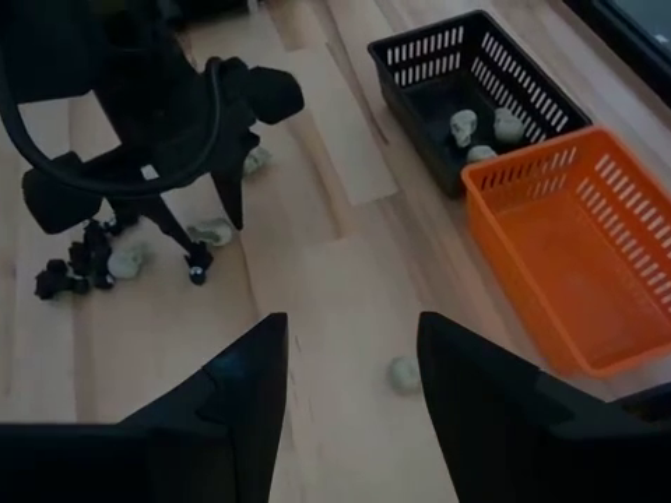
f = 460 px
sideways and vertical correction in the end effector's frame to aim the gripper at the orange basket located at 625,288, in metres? right by 0.213, down by 0.077
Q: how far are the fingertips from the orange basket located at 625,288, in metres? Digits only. 0.297
